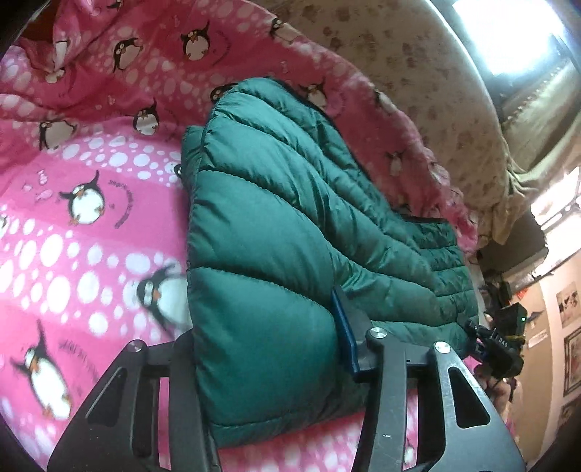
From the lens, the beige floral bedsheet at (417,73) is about 27.9 cm away.
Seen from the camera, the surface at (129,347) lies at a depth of 6.3 cm.
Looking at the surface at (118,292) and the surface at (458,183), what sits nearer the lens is the surface at (118,292).
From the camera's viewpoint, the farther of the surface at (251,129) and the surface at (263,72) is the surface at (263,72).
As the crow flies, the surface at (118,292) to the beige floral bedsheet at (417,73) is 51.9 cm.
